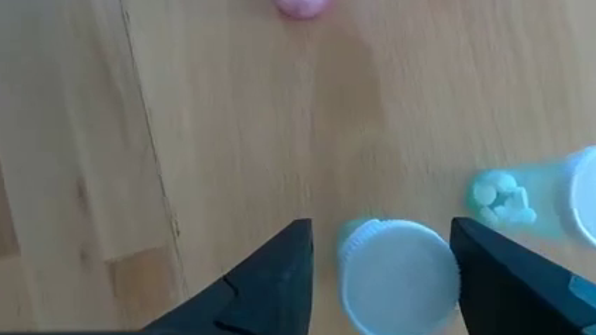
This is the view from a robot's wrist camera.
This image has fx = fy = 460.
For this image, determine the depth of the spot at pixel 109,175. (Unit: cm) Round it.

It's roughly 30 cm from the lens.

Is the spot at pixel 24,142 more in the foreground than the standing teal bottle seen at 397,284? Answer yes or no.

No.

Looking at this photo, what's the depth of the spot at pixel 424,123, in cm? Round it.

It's about 16 cm away.

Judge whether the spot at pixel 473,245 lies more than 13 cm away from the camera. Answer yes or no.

No.

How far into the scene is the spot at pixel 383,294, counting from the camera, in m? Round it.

0.09 m from the camera.

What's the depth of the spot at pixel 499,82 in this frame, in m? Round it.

It's 0.17 m away.

